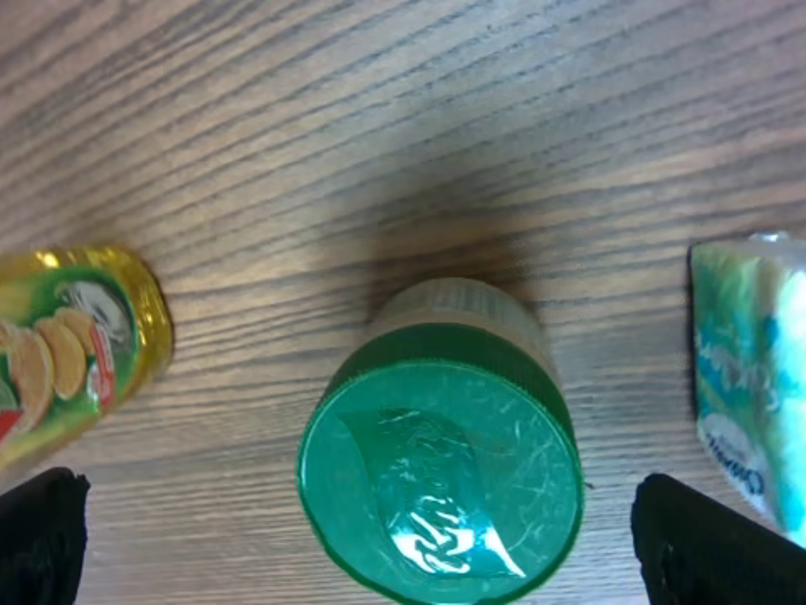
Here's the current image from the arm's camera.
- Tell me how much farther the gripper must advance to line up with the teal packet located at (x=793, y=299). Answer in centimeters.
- 4.7 centimeters
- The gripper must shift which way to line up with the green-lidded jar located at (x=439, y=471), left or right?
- right
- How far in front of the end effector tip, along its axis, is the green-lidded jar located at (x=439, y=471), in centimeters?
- 2.3 centimeters
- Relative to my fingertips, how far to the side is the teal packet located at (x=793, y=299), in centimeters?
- right by 10.1 centimeters
